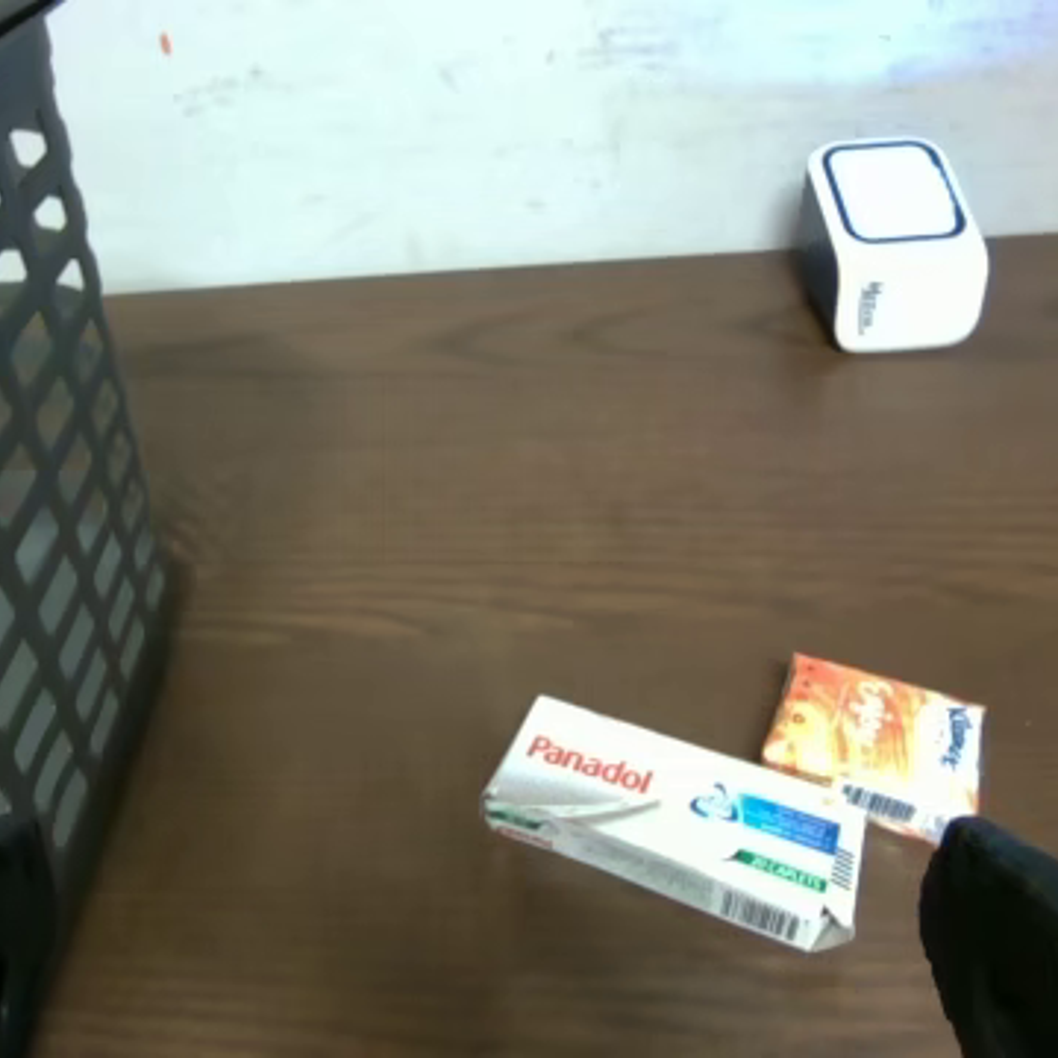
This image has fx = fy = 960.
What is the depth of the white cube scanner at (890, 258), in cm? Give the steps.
Real size ~ 13.1 cm
Opposite edges: (890, 139), (890, 351)
Size in the image = 351 - 139 = 212 px
Distance from the camera = focal length * real size / size in the image = 960 * 13.1 / 212 = 59.3 cm
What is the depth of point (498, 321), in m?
0.62
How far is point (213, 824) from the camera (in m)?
0.37
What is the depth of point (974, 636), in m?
0.41
